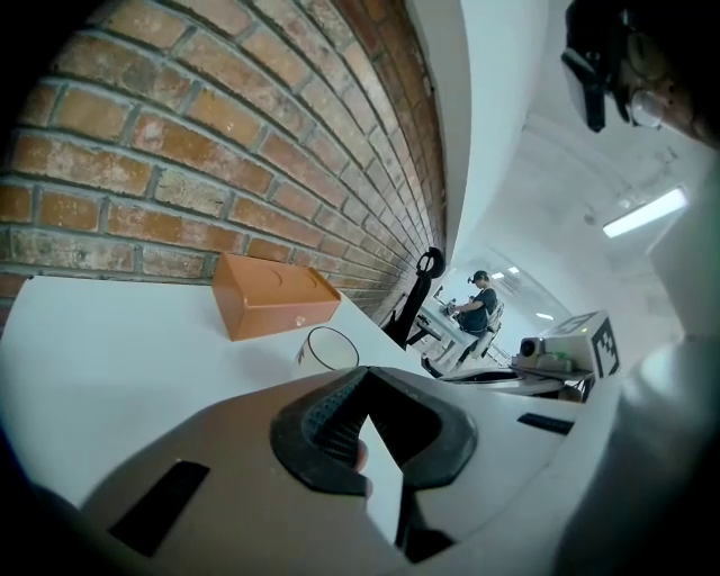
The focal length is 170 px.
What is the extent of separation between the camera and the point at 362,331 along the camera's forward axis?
1.633 feet

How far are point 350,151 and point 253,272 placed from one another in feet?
1.057

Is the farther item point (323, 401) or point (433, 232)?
point (433, 232)

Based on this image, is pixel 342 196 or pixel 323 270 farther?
pixel 323 270

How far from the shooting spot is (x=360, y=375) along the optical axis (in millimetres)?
96

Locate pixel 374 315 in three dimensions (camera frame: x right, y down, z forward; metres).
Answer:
(0.091, 0.243, 1.400)

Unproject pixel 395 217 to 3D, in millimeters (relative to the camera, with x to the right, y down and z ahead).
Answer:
(129, -276, 644)

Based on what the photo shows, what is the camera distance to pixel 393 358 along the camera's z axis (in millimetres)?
463

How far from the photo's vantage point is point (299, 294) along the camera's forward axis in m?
0.324

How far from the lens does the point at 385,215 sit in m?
0.584

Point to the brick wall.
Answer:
(224, 135)

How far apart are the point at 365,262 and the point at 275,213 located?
44.6cm

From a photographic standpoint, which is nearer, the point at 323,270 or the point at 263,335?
the point at 263,335

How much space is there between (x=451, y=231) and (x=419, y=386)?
1.442 m

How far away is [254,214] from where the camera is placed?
0.262 metres

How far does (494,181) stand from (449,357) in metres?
1.729

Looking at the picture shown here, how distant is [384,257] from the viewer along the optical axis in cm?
80.7

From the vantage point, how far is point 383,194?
1.620 ft
